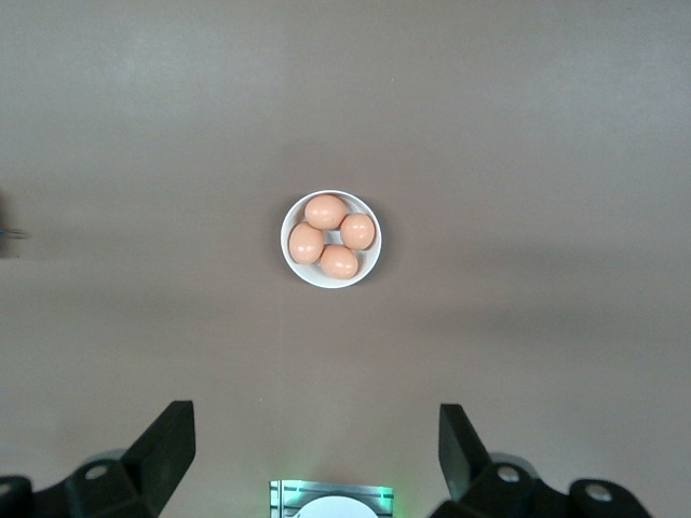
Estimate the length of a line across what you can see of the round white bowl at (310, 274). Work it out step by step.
Real size ≈ 12.0 cm
Edge pixels: (281, 239), (380, 239)
Apparent size = 380 − 281 = 99 px
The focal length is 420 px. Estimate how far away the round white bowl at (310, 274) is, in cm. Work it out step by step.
Distance from the camera = focal length × real size / apparent size = 420 × 12.0 / 99 = 50.9 cm
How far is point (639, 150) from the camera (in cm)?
49.5
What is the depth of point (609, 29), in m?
0.461
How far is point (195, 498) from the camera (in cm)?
67.7
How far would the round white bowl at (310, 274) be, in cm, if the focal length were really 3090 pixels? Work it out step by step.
Distance from the camera = focal length × real size / apparent size = 3090 × 12.0 / 99 = 374.5 cm
